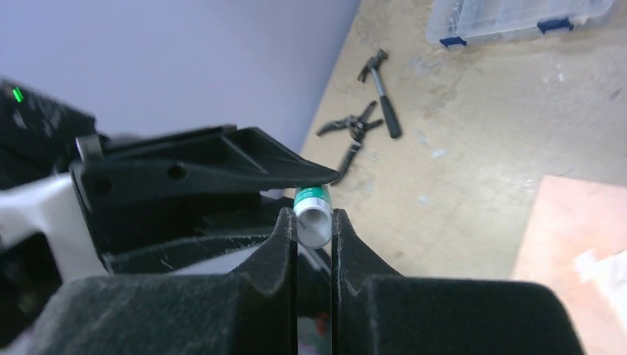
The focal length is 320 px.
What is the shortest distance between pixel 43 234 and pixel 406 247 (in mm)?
414

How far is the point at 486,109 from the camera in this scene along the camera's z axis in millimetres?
405

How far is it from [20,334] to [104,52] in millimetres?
504

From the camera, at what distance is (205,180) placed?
162mm

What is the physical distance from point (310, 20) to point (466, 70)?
357 mm

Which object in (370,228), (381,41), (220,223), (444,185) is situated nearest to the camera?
(220,223)

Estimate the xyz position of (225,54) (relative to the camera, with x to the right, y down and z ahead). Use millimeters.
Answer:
(-178, -240, 601)

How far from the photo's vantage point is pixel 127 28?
0.511 m

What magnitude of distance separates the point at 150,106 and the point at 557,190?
622mm

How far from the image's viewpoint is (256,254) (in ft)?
0.294

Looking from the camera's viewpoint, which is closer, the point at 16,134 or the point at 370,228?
the point at 16,134

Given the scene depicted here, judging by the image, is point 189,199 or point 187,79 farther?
point 187,79

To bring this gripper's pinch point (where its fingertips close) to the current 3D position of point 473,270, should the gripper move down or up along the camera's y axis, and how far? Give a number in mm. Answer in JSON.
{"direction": "down", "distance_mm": 81}

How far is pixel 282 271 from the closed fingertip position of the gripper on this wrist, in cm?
7.1

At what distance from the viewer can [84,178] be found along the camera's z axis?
0.144 metres

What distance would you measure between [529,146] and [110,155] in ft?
1.303

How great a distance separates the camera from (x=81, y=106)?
52.4cm

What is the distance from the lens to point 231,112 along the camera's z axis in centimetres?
65.5

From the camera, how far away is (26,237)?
0.481ft

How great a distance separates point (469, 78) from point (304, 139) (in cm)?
41.6

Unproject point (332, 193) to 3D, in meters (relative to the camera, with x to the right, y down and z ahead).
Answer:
(0.025, 0.022, 0.620)

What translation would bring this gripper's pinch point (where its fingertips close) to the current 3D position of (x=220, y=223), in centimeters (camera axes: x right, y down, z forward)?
(-5.5, -0.2, 3.5)

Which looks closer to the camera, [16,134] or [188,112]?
[16,134]

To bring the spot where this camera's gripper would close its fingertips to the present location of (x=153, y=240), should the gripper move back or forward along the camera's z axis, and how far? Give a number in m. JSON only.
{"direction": "forward", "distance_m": 0.033}

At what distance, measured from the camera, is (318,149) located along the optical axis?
0.678 m

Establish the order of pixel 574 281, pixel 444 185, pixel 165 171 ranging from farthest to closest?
1. pixel 444 185
2. pixel 574 281
3. pixel 165 171

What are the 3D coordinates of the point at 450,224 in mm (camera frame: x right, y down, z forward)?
(172, 56, 419)
